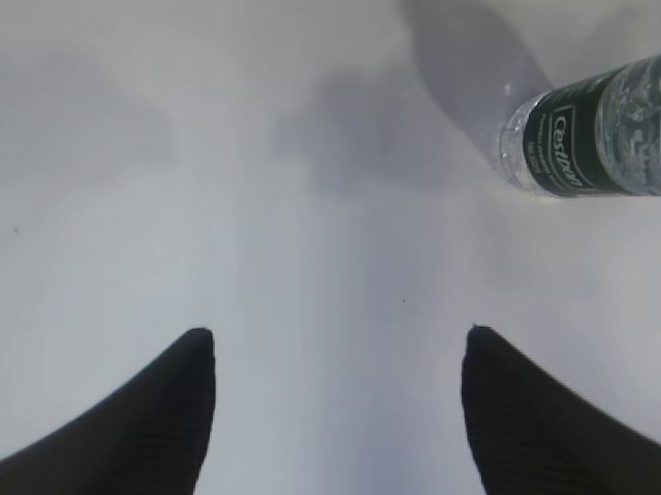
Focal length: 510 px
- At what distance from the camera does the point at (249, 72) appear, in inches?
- The depth is 10.4 inches.
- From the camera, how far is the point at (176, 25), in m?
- The camera is 0.256 metres from the point at (176, 25).
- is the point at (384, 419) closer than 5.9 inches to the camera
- No
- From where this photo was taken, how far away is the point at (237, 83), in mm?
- The camera is 264 millimetres from the point at (237, 83).
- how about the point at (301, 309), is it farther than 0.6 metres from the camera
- No
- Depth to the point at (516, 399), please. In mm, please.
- 90 millimetres.
